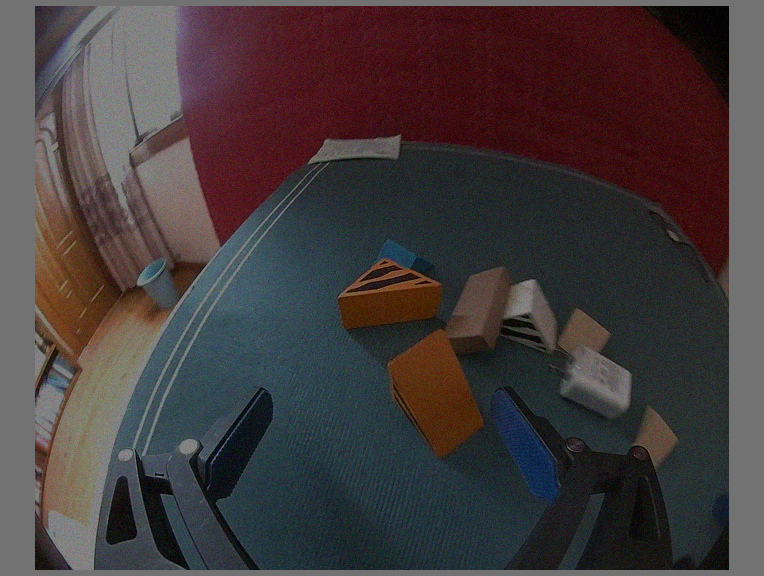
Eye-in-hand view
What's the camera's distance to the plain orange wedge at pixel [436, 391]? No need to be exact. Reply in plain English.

The camera is 11 centimeters from the plain orange wedge at pixel [436, 391].

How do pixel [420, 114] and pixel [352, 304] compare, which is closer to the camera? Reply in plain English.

It looks like pixel [352, 304] is nearer.

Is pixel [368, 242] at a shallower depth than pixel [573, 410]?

No.

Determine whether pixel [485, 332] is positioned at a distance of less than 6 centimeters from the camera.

No.

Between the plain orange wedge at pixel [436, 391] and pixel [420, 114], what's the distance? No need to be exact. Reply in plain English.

I'd say 49 centimeters.

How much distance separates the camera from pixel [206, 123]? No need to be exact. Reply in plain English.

Estimated at 44 centimeters.

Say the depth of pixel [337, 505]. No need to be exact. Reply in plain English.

10 centimeters from the camera.

